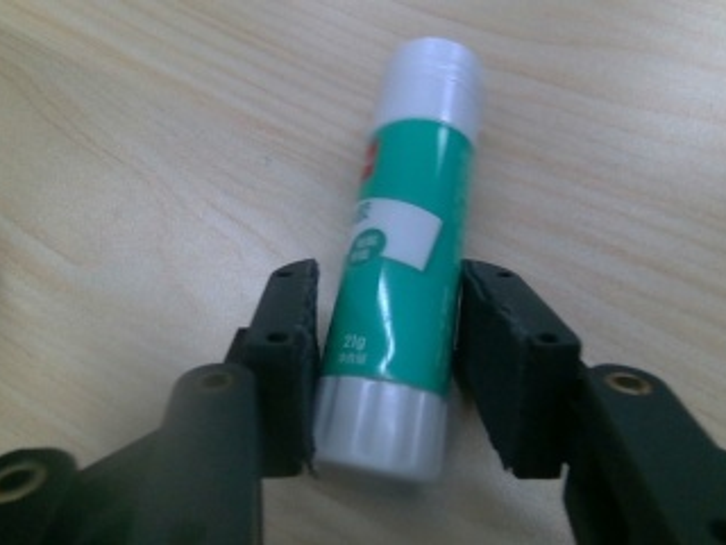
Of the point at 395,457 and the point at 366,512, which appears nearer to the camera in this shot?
the point at 395,457

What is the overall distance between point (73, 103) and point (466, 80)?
4.48 inches

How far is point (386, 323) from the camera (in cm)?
8.3

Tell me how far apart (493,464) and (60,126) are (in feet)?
0.476

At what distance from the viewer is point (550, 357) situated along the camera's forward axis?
6.9 centimetres

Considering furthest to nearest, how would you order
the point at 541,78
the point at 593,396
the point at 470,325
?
the point at 541,78, the point at 470,325, the point at 593,396

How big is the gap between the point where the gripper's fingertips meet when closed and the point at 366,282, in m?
0.027

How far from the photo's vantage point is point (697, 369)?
0.375 feet

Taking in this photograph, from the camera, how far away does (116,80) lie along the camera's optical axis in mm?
146

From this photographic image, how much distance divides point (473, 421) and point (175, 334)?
7.0cm

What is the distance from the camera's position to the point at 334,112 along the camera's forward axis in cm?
14.2

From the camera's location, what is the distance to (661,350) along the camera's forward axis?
0.116 meters

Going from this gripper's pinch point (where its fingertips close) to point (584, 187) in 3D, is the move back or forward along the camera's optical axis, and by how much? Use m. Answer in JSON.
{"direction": "forward", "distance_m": 0.021}

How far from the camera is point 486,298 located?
83 mm

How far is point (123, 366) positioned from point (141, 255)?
2.8 centimetres

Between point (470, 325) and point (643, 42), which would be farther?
point (643, 42)

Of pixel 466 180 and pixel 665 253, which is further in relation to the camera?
pixel 665 253

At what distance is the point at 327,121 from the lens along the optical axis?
14.1cm

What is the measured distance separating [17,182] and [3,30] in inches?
2.46

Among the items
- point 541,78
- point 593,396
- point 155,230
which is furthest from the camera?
point 541,78

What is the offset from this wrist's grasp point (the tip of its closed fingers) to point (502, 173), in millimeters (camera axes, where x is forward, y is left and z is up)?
(22, -33, 33)

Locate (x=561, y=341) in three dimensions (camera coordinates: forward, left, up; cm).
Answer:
(6.9, -2.8, -1.0)

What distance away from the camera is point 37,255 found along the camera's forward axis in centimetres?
12.1

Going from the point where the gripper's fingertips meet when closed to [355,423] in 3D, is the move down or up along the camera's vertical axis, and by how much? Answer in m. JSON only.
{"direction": "down", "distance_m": 0.017}

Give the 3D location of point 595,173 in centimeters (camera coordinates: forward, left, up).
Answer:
(13.5, -6.3, 2.7)

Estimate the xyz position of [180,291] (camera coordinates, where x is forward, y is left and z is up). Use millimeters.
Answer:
(118, 44, -5)

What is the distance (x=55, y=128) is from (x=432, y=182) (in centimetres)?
11.4
